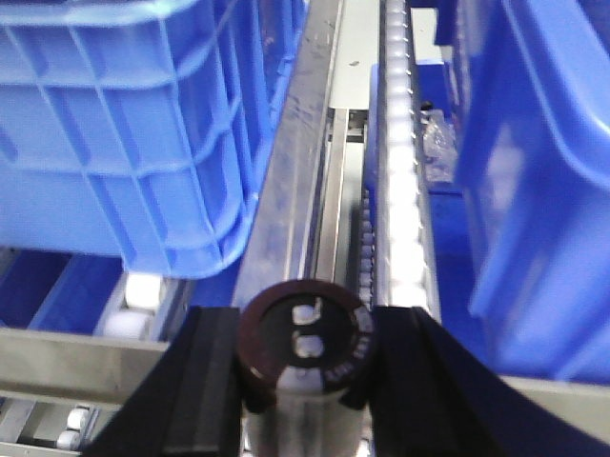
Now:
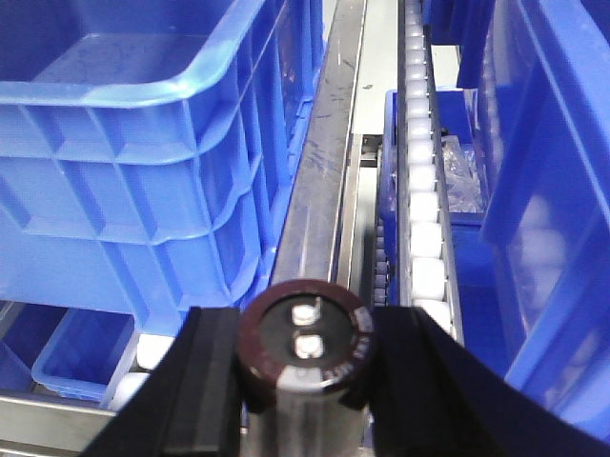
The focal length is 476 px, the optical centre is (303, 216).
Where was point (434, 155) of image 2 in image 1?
[412, 113]
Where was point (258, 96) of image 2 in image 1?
[236, 37]
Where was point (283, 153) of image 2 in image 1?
[265, 106]
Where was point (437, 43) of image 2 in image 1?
[416, 6]
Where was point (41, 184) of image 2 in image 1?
[27, 115]
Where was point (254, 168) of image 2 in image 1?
[233, 107]
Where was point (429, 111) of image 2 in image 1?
[408, 71]
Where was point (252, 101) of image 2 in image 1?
[229, 37]
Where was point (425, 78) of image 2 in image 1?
[405, 40]
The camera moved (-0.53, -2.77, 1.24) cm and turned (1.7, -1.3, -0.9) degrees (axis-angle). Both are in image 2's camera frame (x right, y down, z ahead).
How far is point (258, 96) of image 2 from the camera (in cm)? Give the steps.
Match in image 1: (236, 37)
Lens distortion: small
Without the rotation = (236, 37) rotated by (-1.7, 1.3, 0.9) degrees = (250, 53)
Shift in y = 53 - 96 = -43 px
Pixels from centre = 53 - 216 = -163 px
Depth = (focal length × move down - pixels from centre × move ahead) / shift = (476 × (-2.77) - (-163) × 1.24) / (-43) = (-1318.52 - (-202.12)) / (-43) = -1116.4 / (-43) = 26.0 cm
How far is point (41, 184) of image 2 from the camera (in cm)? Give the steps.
Match in image 1: (27, 115)
Lens distortion: small
Without the rotation = (27, 115) rotated by (-1.7, 1.3, 0.9) degrees = (44, 127)
Shift in y = 127 - 184 = -57 px
Pixels from centre = 127 - 216 = -89 px
Depth = (focal length × move down - pixels from centre × move ahead) / shift = (476 × (-2.77) - (-89) × 1.24) / (-57) = (-1318.52 - (-110.36)) / (-57) = -1208.16 / (-57) = 21.2 cm
